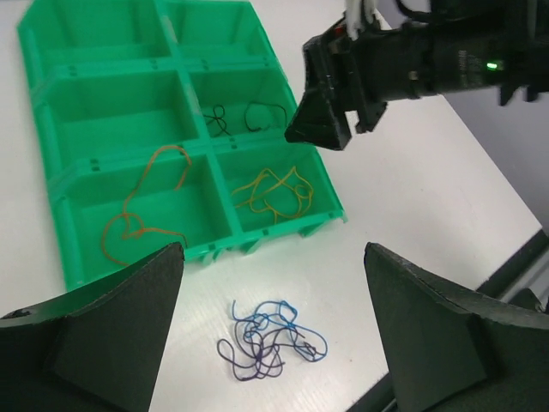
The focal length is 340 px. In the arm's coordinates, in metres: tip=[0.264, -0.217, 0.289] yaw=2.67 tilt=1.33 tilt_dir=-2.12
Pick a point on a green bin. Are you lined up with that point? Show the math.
Green bin: pixel (57, 197)
Where the gripper would land if lowered vertically: (198, 321)
Error right in the image ≈ -0.164 m
Error up in the image ≈ 0.112 m
Image right, in the arm's axes = (cos(yaw), sin(yaw)) = (cos(2.67), sin(2.67)) = (-0.891, 0.454)
Image up, in the arm's axes = (-sin(yaw), cos(yaw)) = (-0.454, -0.891)
Move = error right × image right + error up × image up = -0.164 × (-0.891, 0.454) + 0.112 × (-0.454, -0.891) = (0.095, -0.174) m
Goal = tip + move = (0.264, -0.217) + (0.095, -0.174) = (0.359, -0.391) m
Length of the move = √(0.095² + (-0.174)²) = 0.198 m
Lined up (within 0.02 m)? 0.198 ≥ 0.02, so no
